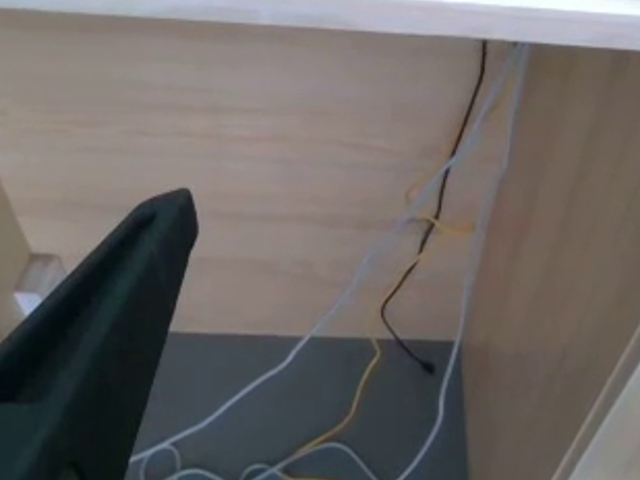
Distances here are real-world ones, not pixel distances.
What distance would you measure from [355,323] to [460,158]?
437 mm

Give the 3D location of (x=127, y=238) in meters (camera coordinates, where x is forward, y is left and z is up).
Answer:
(0.119, 0.031, 0.000)

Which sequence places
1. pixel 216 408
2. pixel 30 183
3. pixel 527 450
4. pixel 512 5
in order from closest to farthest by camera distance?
pixel 512 5
pixel 527 450
pixel 30 183
pixel 216 408

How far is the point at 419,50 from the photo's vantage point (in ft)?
2.80

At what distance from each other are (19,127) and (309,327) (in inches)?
22.99

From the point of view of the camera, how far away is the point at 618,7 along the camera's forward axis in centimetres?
28.1

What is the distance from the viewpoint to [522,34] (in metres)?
0.28

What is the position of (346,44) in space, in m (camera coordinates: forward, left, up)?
(0.861, -0.037, 0.244)

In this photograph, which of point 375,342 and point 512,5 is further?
point 375,342

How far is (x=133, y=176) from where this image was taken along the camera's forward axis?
105.7 centimetres

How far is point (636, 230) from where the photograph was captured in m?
0.50

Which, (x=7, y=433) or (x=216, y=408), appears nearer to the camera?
(x=7, y=433)

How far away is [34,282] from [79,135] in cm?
29.0

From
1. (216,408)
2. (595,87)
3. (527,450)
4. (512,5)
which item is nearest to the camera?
(512,5)

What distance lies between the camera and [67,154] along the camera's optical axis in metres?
1.04

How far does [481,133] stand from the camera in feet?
3.03

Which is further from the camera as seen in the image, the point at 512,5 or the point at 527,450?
the point at 527,450

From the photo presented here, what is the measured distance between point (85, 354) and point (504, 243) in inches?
35.15

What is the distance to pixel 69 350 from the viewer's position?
0.318ft

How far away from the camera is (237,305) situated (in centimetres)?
126.6

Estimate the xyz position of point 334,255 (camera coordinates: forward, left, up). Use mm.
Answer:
(1145, -29, -27)

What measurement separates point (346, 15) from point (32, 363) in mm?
229

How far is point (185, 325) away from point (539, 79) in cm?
82.4
